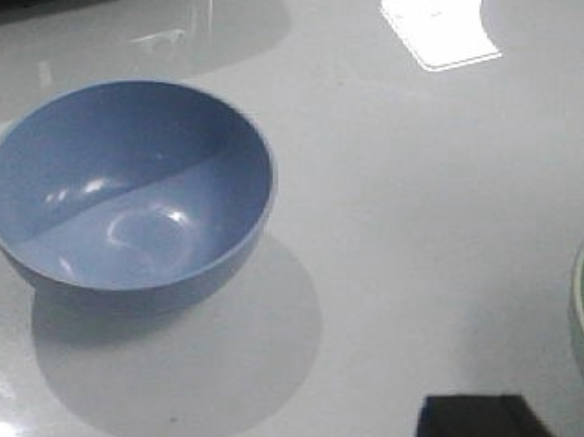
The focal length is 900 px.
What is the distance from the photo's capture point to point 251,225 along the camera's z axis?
0.40m

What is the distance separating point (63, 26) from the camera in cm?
56.6

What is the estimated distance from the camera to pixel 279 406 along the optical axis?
1.284 ft

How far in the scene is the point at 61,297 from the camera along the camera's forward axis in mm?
372

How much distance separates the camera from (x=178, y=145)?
45.8cm

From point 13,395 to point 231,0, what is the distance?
314 millimetres

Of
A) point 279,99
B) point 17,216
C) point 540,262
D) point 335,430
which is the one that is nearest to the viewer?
point 335,430

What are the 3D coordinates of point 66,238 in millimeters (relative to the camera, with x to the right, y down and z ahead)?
(-112, 10, 437)

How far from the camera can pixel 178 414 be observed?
385 millimetres

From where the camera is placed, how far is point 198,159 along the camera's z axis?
45.7 centimetres

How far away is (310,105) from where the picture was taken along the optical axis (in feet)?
1.73

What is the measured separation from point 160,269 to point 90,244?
0.04 meters

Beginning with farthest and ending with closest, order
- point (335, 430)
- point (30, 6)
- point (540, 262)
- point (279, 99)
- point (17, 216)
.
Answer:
point (30, 6), point (279, 99), point (540, 262), point (17, 216), point (335, 430)

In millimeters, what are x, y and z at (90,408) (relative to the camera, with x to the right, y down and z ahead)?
(-88, 83, 384)

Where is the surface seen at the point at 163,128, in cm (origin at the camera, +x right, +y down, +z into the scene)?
(-6.5, -4.6, 45.6)

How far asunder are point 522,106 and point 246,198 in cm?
19.2

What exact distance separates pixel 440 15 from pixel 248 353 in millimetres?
285

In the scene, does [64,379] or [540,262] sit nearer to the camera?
[64,379]

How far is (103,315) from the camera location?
14.94 inches

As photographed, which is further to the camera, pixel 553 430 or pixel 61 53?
pixel 61 53

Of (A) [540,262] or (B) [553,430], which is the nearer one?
(B) [553,430]

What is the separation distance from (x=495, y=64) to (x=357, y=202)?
0.472ft

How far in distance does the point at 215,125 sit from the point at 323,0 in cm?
18.6
